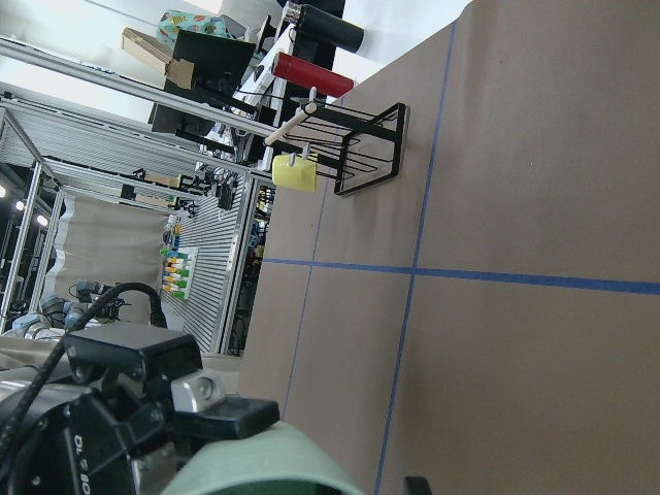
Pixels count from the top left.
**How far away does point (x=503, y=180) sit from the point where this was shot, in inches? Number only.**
23

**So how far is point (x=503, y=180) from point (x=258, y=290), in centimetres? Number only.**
96

